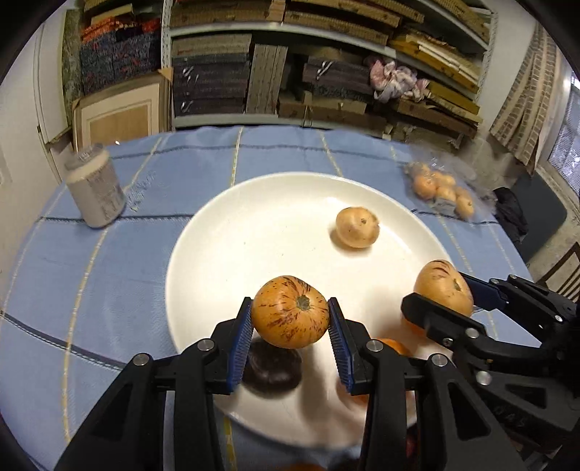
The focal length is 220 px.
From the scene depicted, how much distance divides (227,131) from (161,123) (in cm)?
77.9

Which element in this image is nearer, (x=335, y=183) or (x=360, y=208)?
(x=360, y=208)

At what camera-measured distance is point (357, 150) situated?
391 mm

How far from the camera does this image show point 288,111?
101.4 cm

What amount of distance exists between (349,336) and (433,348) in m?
0.126

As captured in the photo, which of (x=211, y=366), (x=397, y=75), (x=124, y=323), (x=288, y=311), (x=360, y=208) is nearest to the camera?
(x=211, y=366)

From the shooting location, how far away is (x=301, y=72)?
917mm

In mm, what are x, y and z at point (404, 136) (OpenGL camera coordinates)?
(658, 644, -1071)

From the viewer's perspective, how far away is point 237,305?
0.167 metres

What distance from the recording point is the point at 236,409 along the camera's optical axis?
95 millimetres

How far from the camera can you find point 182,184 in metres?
0.263

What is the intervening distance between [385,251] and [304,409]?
17.5 cm

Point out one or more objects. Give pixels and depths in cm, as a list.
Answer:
- striped orange fruit (290, 316): 9.8 cm
- dark fruit (272, 367): 11.5 cm
- white plate (202, 253): 17.3 cm

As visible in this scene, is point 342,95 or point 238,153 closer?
point 238,153

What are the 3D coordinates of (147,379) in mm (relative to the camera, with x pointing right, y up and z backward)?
(-48, -45, -53)

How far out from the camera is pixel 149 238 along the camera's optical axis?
0.201 metres

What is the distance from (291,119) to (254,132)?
2.647 feet

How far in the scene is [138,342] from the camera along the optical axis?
0.445 feet
